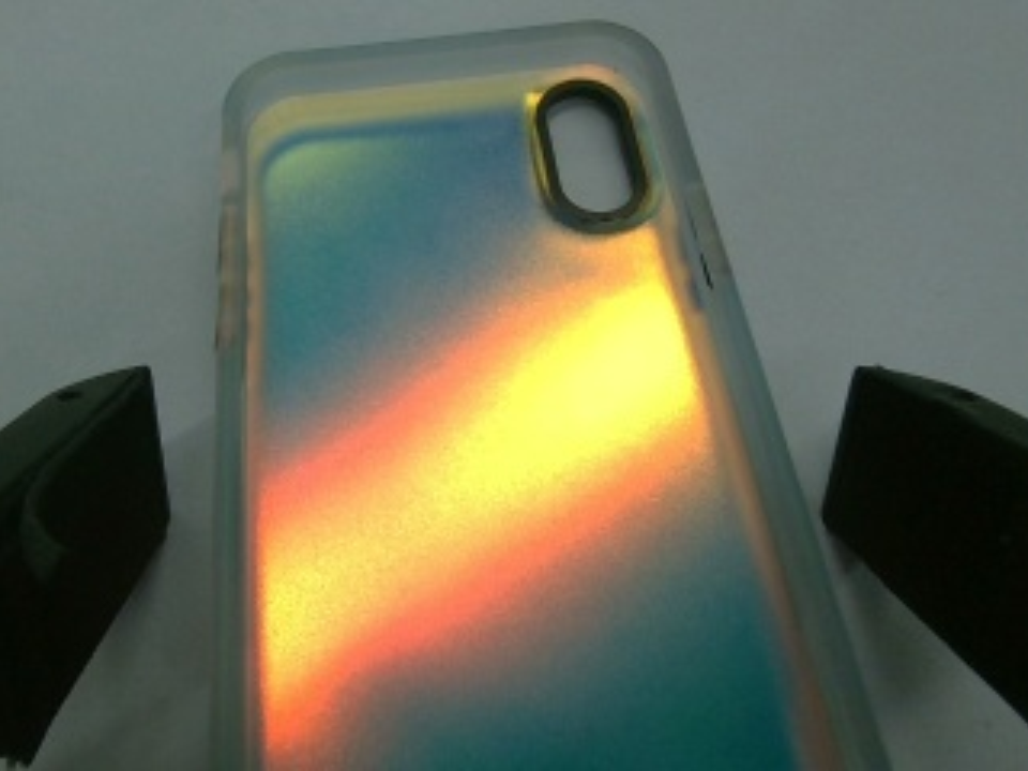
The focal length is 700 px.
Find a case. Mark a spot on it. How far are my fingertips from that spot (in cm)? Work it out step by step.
Where the fingertips would meet: pixel (483, 398), depth: about 11.2 cm
Case: pixel (496, 399), depth: about 10.4 cm
Ahead = object depth - fingertip depth = 10.4 - 11.2 = -0.8 cm
Right of the fingertips: about 0.1 cm
Down from the fingertips: about 0.0 cm
Total distance = sqrt(ahead^2 + right^2 + down^2) = sqrt((-0.8)^2 + 0.1^2 + 0.0^2) = 0.8 cm
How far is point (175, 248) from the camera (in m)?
0.12
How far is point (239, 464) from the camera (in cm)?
10.1
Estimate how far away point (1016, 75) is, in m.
0.13
